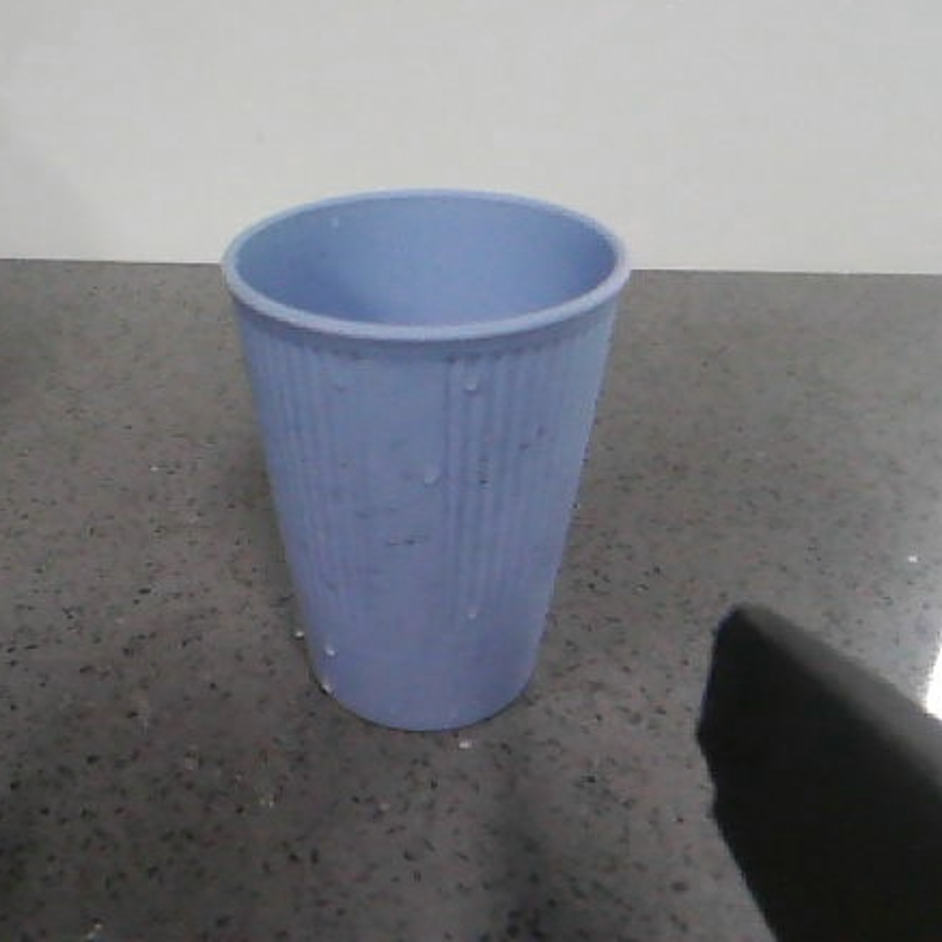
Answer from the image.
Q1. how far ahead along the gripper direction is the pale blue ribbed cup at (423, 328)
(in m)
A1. Something like 0.074m.

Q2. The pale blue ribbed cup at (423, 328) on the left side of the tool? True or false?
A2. False.

